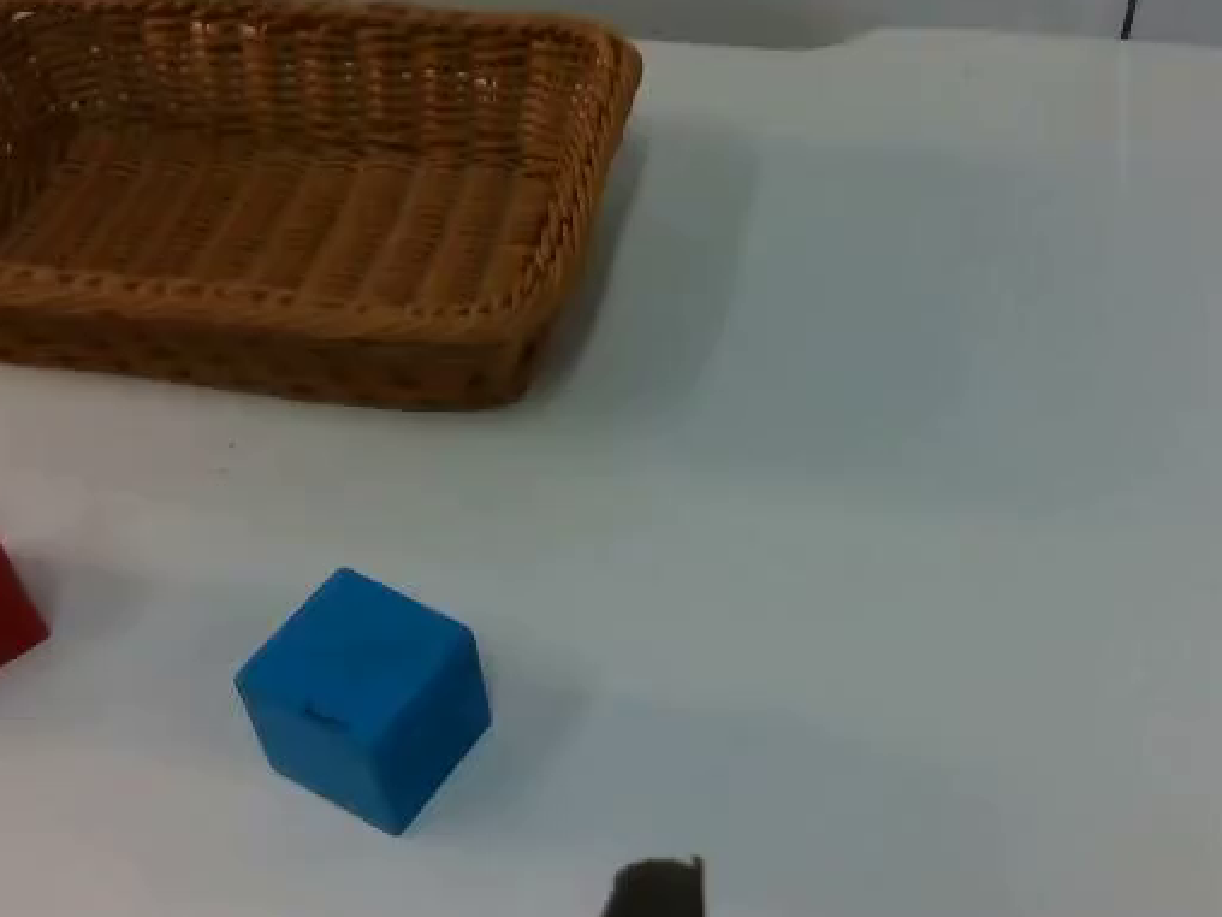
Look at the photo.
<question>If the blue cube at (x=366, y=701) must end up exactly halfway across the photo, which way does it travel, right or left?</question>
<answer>Right.</answer>
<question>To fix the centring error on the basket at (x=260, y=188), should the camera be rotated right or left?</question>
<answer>Left.</answer>
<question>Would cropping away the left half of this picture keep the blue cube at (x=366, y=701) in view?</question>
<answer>No.</answer>
